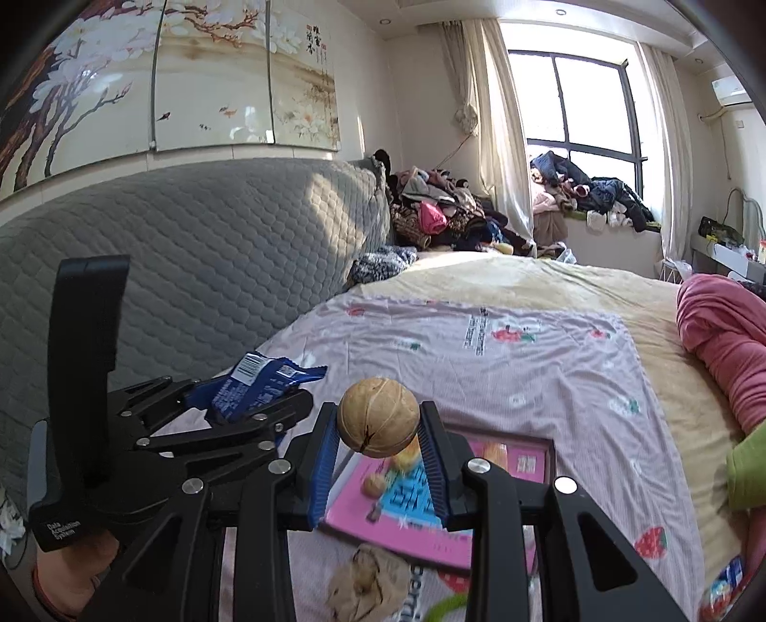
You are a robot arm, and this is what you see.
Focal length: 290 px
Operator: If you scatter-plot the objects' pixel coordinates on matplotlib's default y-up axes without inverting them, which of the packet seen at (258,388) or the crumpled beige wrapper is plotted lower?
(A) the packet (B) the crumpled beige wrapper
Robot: (A)
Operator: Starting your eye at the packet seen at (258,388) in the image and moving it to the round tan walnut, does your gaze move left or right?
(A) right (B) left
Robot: (A)
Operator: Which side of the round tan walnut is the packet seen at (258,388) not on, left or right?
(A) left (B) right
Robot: (B)
